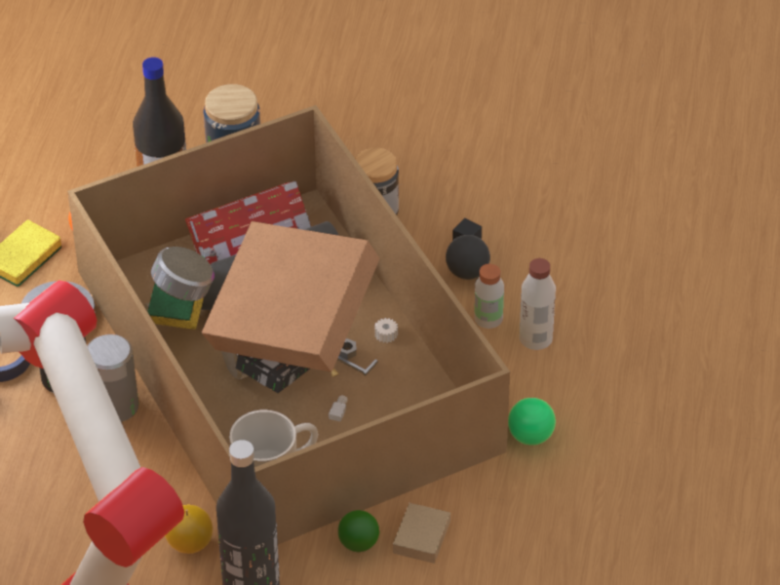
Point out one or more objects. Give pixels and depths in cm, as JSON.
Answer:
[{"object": "sponge", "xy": [26, 252], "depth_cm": 382.9}, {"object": "ball", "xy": [531, 421], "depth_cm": 355.2}]

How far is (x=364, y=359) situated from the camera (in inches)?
145.97

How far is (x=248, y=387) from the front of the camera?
367.1 centimetres

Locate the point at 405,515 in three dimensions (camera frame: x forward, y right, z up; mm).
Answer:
(3487, 21, -303)

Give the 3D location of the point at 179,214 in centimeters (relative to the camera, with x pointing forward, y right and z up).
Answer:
(384.2, -31.5, 11.8)

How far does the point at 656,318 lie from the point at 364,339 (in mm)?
432

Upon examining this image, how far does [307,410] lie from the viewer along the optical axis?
364.1 centimetres

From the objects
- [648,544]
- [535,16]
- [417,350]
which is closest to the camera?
[648,544]

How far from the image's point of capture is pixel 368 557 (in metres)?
3.466

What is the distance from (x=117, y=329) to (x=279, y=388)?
301 mm

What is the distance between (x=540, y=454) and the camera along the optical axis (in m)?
3.587

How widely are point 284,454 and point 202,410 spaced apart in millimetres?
135

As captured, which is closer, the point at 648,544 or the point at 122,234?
the point at 648,544

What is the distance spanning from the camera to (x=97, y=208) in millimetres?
3751

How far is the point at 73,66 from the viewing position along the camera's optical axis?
13.615ft

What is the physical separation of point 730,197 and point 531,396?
515mm

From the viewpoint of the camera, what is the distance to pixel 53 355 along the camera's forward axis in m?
3.298
